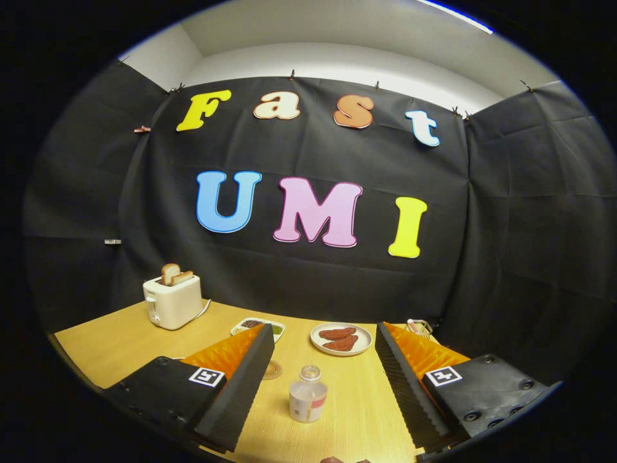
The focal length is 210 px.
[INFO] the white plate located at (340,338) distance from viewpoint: 577 millimetres
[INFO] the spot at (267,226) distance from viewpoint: 863 millimetres
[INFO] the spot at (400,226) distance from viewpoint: 845 millimetres
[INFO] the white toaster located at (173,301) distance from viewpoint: 506 millimetres
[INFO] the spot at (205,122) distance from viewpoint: 887 millimetres
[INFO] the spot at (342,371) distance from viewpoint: 411 millimetres
